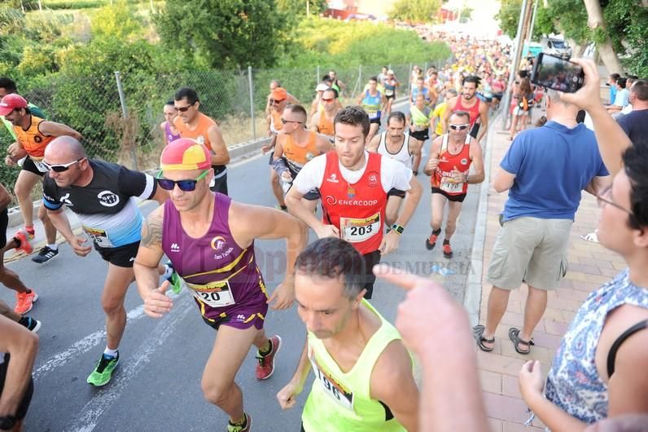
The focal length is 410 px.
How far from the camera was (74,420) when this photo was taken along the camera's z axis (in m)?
2.99

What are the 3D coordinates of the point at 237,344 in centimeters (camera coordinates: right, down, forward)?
(-54, 79, 255)

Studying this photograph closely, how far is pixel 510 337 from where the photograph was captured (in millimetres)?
3713

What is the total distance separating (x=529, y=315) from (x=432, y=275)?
5.23ft

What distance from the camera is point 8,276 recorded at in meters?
3.96

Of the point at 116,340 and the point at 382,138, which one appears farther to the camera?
the point at 382,138

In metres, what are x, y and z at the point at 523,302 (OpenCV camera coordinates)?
(2.08, 0.90, 4.30)

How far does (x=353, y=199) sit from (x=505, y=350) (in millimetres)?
1908

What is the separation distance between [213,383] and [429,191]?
6.55 m

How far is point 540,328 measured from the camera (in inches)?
152

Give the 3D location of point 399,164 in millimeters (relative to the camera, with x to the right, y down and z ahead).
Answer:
(626, -430, 3430)

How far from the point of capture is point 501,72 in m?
21.1

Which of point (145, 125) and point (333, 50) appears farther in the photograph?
point (333, 50)

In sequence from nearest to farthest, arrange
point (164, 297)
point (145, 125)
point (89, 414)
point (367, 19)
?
point (164, 297) < point (89, 414) < point (145, 125) < point (367, 19)

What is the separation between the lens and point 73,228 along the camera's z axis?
19.8ft

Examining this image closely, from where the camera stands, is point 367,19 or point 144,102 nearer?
point 144,102

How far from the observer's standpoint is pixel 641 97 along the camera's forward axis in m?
4.23

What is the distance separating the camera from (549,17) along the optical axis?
20.0 m

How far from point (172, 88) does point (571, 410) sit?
445 inches

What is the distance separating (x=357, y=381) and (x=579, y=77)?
1.94 metres

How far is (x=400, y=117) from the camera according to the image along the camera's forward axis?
545 centimetres

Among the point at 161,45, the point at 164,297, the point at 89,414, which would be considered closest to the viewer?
the point at 164,297

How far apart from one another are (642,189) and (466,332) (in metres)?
0.76
